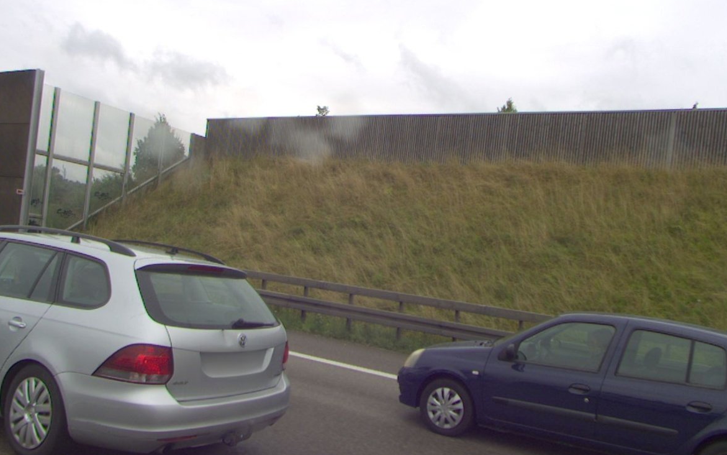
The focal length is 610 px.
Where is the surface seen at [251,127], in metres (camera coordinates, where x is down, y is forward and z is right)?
(-5.01, 32.27, -5.93)

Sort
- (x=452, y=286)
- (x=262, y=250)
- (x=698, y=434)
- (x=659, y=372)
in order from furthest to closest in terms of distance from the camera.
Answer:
(x=262, y=250), (x=452, y=286), (x=659, y=372), (x=698, y=434)

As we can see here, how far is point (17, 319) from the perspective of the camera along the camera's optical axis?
13.0 ft

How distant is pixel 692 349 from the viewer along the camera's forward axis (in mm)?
5304

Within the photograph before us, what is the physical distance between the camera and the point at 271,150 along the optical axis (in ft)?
103

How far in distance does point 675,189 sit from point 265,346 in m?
20.3

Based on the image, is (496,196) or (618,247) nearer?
(618,247)

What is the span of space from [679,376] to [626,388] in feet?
1.37

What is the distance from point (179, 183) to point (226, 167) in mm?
2388

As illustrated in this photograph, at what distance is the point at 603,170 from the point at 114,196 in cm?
2221

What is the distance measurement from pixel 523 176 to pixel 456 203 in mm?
2849

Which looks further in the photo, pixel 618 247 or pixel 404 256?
pixel 404 256

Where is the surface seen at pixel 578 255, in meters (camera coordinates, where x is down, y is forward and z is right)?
(0.83, 18.61, 6.41)

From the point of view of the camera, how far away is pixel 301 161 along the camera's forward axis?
28758 millimetres

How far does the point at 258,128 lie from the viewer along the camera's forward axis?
3197 centimetres

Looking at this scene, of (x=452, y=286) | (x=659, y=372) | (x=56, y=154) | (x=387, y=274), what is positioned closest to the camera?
(x=659, y=372)

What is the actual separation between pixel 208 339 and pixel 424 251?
17357mm

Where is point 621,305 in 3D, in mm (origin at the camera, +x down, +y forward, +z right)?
(1964, 16174, 6723)

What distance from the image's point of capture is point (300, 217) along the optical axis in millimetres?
24287

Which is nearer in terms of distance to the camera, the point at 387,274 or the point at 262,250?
the point at 387,274

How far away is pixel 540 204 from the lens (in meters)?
21.4

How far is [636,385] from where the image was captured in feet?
17.5

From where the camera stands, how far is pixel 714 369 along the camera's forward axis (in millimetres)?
5270
